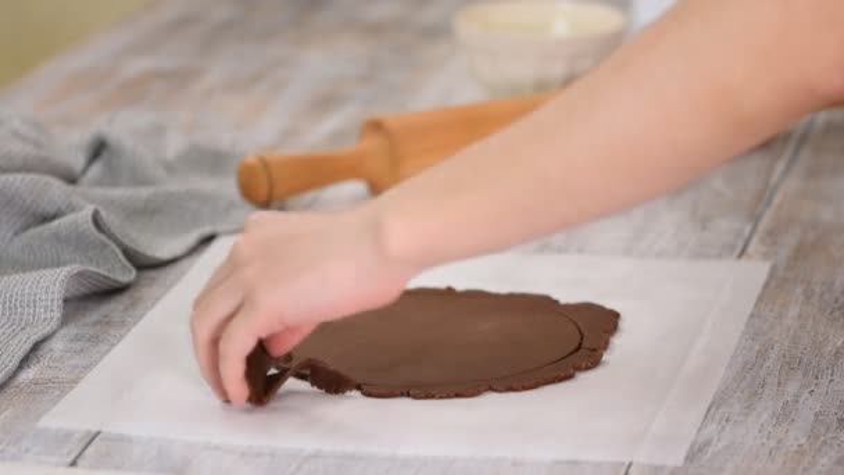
Question: Next: overall length of the chocolate dough at (x=443, y=347). Measure in feet.
Answer: 0.7

Question: The wooden rolling pin and the chocolate dough at (x=443, y=347): which of them is farther from the lens?
Answer: wooden rolling pin

Question: Can you tell how far the white parchment paper is from the camera? Measure in feet.
Answer: 3.8

